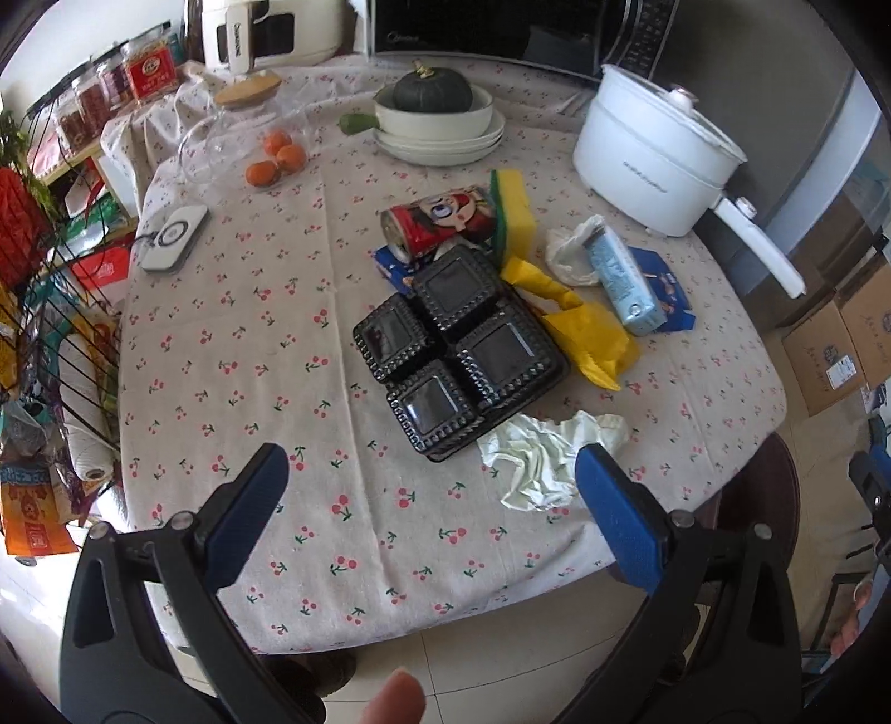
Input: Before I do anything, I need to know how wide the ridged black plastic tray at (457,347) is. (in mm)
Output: about 105 millimeters
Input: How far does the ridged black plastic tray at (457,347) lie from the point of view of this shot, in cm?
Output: about 20.3 centimeters
